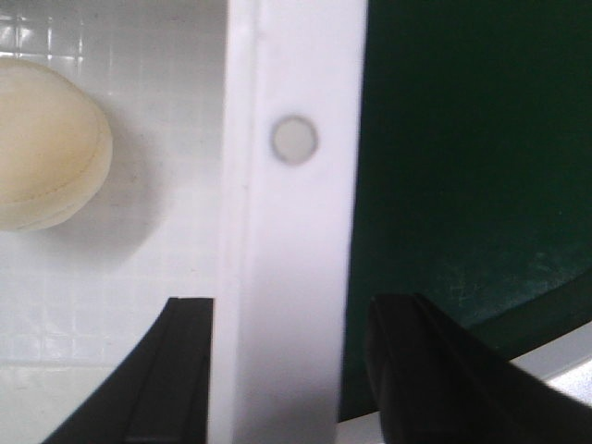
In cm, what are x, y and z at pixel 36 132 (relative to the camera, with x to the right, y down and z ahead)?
(-11.5, -3.4, 20.6)

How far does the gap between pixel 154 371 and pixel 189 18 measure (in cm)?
23.4

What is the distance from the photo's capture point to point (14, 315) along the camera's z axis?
10.92 inches

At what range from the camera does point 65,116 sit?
8.46 inches

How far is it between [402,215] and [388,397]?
204 mm

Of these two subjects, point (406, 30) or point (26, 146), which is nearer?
point (26, 146)

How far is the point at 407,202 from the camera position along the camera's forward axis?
28.4cm

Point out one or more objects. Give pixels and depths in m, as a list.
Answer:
- pale yellow ball (46,149): 0.207 m

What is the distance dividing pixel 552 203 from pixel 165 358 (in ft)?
0.895

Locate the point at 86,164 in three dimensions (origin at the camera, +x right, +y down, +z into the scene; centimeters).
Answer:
(-10.0, -2.1, 22.3)

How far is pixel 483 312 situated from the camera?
0.287m

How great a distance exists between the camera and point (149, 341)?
0.086 m

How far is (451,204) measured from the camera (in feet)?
0.931

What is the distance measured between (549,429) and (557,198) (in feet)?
0.841

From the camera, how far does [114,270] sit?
27.8 cm

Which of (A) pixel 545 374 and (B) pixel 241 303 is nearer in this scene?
(B) pixel 241 303

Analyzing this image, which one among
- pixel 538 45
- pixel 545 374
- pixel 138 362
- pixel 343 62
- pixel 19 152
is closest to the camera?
pixel 343 62

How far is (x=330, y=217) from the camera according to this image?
62 millimetres
